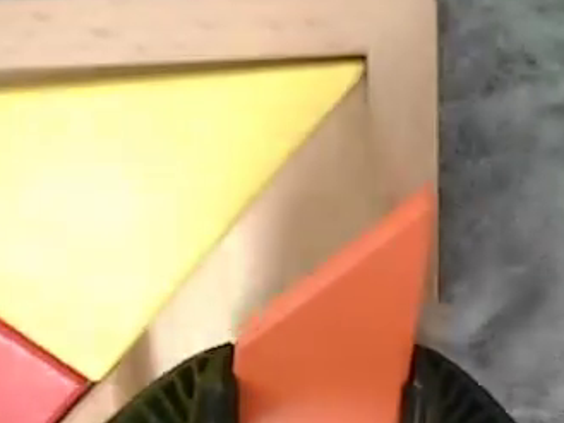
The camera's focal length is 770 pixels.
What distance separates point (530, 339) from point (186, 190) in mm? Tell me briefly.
~64 mm
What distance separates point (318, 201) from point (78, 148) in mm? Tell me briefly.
~37 mm
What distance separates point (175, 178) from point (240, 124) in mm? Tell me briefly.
~13 mm
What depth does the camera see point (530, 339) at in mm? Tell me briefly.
Its depth is about 130 mm.
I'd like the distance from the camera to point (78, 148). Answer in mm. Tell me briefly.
The camera is 121 mm from point (78, 148).
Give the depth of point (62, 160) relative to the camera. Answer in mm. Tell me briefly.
I'd say 121 mm.
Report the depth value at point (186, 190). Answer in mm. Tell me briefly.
Close to 121 mm.
